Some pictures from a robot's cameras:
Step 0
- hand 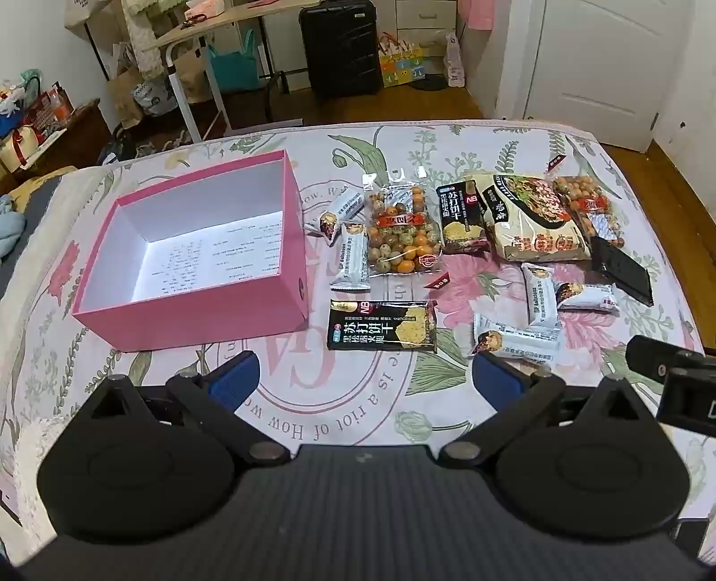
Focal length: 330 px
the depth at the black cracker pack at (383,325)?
360 millimetres
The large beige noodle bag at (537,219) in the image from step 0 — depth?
390 millimetres
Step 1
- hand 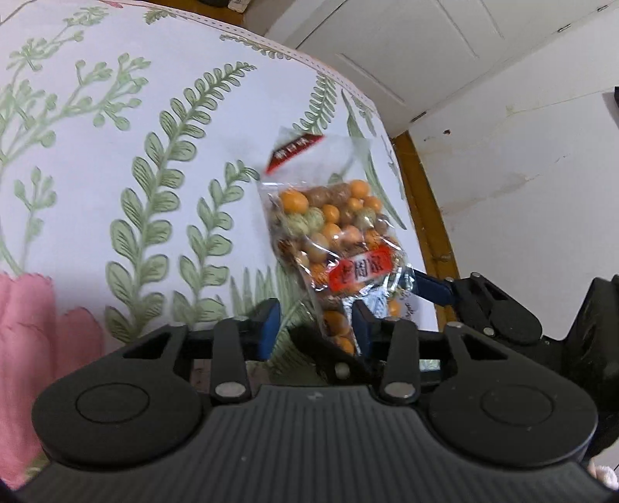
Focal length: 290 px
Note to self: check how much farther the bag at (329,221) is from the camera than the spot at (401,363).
111 millimetres
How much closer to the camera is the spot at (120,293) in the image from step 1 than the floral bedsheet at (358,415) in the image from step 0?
210 millimetres
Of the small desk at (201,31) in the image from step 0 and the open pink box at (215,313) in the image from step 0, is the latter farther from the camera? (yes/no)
No
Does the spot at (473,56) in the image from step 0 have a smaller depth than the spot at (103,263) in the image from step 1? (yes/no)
No
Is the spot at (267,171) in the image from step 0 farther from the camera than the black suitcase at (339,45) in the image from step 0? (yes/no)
No
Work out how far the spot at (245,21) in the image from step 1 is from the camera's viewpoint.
1072 millimetres
